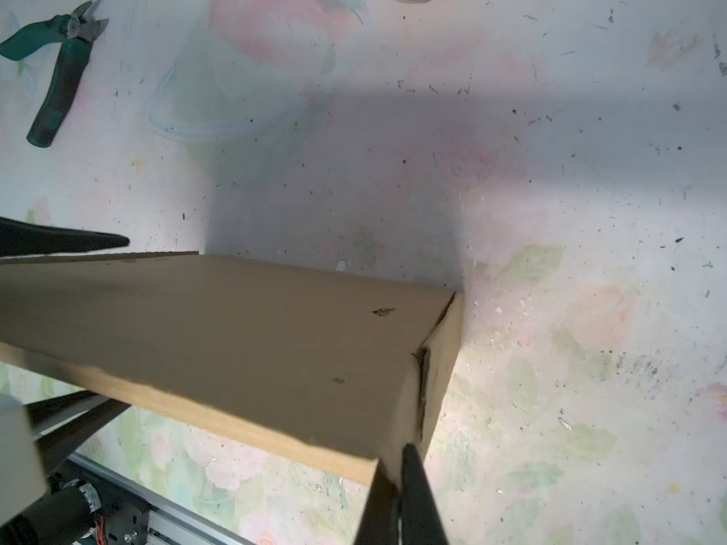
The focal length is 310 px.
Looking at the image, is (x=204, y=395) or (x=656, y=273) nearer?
(x=204, y=395)

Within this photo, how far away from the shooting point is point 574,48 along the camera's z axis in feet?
0.74

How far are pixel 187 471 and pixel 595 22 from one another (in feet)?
1.90

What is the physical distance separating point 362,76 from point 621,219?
0.810 feet

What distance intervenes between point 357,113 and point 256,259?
0.17 m

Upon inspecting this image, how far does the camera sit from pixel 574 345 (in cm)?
22.7

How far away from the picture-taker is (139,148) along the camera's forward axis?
40.0 cm

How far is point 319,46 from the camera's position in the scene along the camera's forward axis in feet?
1.01

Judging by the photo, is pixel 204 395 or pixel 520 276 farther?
pixel 520 276

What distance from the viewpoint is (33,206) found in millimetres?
479

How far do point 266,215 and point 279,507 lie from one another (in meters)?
0.29

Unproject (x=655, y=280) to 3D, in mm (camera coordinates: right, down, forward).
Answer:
(217, 6, 207)

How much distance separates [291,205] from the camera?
1.056ft

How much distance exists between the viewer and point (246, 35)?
0.34 m

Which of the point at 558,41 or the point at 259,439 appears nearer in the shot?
the point at 259,439

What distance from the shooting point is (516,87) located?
0.791 feet

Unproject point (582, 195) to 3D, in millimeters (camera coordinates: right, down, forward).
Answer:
(170, -56, 224)
